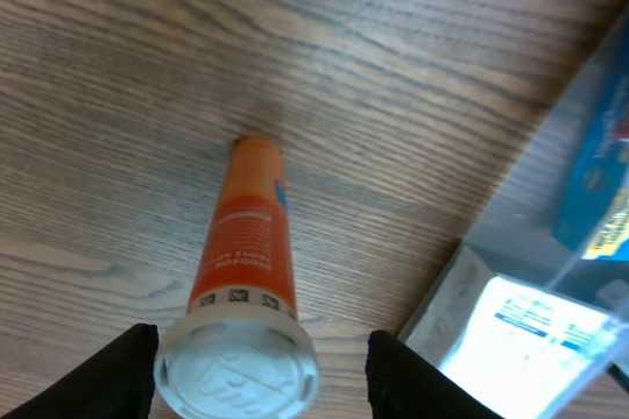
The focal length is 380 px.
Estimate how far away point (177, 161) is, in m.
0.200
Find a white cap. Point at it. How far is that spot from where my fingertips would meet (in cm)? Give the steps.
Where the fingertips would meet: pixel (257, 344), depth ≈ 9.5 cm
White cap: pixel (234, 366), depth ≈ 7.9 cm
Forward = object depth - fingertip depth = 7.9 - 9.5 = -1.6 cm
Right of the fingertips ≈ -0.5 cm
Down from the fingertips ≈ -0.1 cm
Distance = sqrt(forward^2 + right^2 + down^2) = sqrt((-1.6)^2 + (-0.5)^2 + (-0.1)^2) = 1.7 cm
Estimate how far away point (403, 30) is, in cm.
17.0
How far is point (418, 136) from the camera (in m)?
0.191
